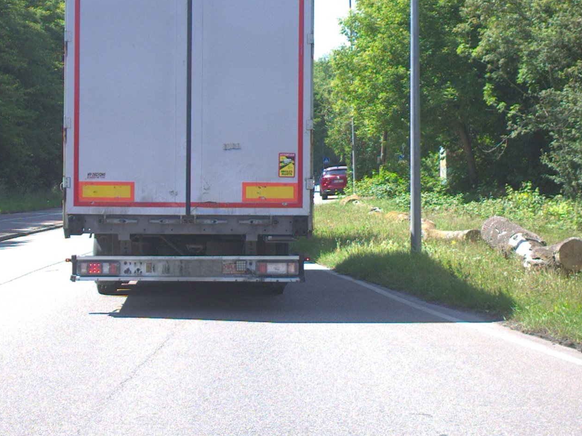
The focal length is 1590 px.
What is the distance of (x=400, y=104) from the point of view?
5225 cm

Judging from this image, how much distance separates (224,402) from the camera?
10.3 meters

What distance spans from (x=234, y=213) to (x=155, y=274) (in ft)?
3.41

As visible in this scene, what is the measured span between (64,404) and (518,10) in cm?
3193

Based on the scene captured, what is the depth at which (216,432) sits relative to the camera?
9.23 m

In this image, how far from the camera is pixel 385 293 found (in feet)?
63.4

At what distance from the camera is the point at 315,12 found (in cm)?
1575

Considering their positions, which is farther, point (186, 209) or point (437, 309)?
point (437, 309)

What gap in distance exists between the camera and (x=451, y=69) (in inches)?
2162

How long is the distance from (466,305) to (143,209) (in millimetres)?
3899

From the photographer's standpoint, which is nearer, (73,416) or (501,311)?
(73,416)

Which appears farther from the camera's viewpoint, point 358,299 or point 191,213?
point 358,299

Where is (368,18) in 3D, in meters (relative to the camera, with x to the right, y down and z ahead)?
(2.59, -6.63, 53.23)

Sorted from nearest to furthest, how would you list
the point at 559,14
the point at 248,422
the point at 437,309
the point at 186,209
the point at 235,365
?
the point at 248,422
the point at 235,365
the point at 186,209
the point at 437,309
the point at 559,14

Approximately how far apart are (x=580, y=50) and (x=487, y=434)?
33046mm

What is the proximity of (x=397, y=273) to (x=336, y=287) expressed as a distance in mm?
1005

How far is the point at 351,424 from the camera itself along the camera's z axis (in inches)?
376

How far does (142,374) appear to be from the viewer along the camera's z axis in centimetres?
1168

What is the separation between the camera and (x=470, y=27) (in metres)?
48.4

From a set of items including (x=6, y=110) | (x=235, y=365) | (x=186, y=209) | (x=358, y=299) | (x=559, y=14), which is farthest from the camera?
(x=6, y=110)

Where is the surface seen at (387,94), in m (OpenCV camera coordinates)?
(3.22, -4.11, 53.24)

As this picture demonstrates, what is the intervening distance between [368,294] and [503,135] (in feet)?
111

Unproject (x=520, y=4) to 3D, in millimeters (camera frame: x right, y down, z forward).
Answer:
(5906, -5461, 41086)
